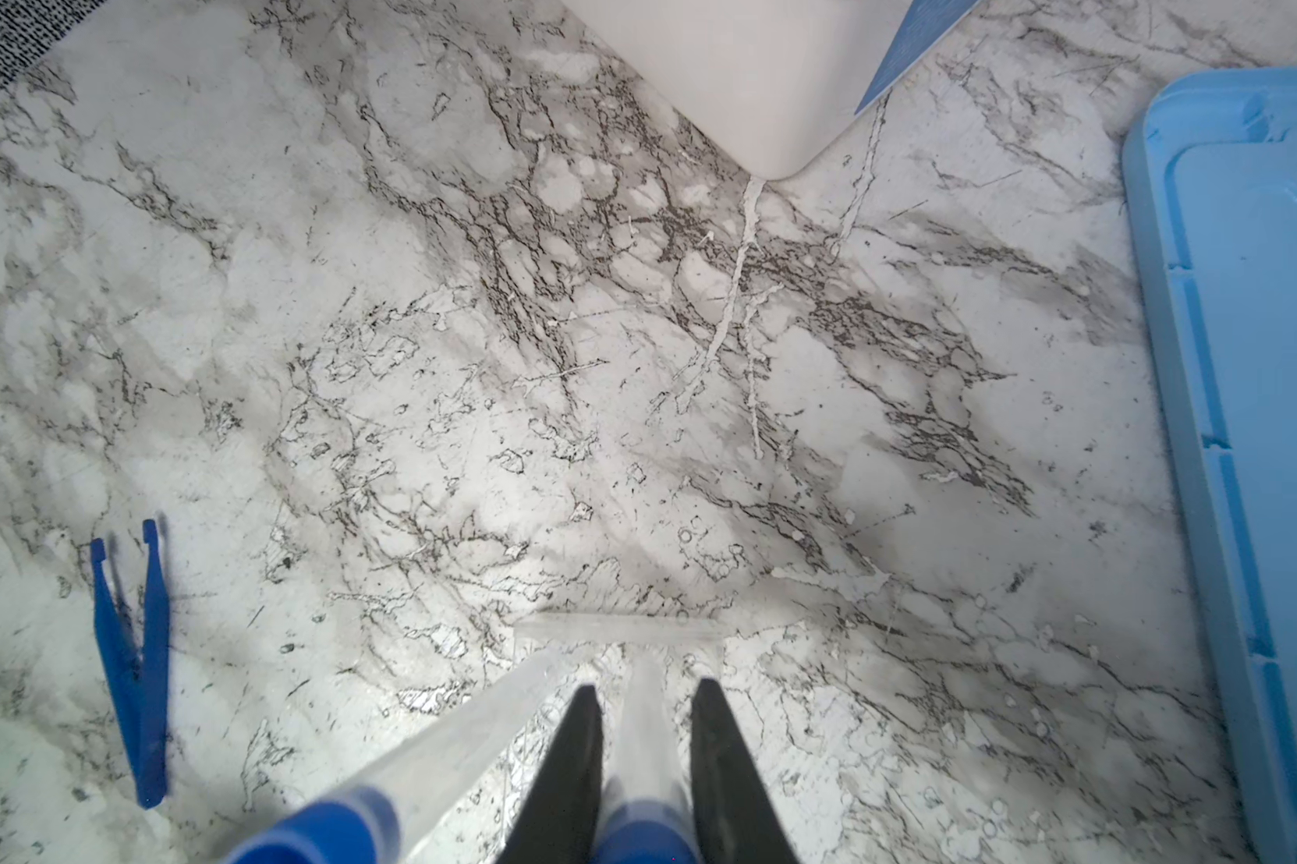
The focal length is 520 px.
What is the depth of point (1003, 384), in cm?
23.3
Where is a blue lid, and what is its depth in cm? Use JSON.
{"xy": [1227, 146], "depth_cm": 24.5}
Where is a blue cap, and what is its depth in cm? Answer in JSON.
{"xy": [312, 861], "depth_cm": 6.1}
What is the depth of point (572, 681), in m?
0.21
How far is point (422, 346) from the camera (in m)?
0.25
